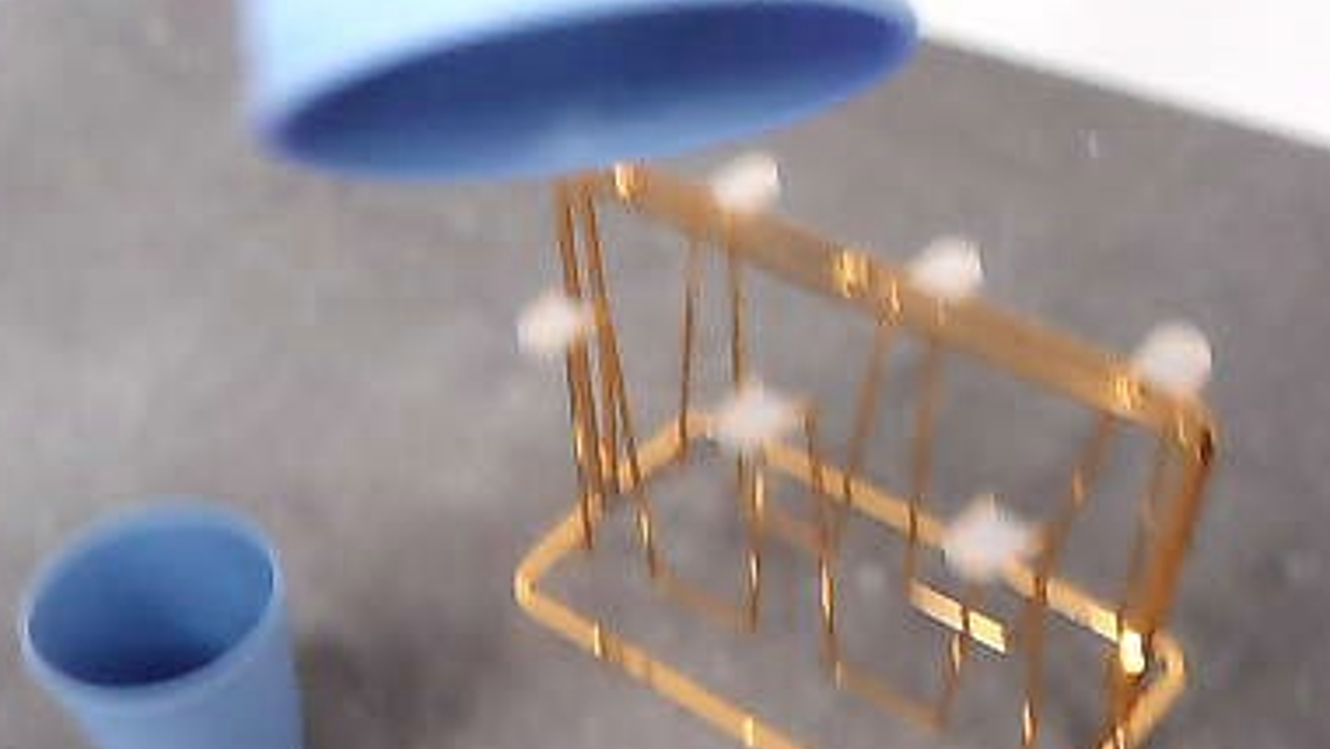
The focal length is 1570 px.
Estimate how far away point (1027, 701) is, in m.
0.563
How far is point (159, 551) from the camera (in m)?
0.531
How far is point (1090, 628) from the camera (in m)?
0.585
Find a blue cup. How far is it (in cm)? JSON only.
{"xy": [155, 631], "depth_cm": 55.4}
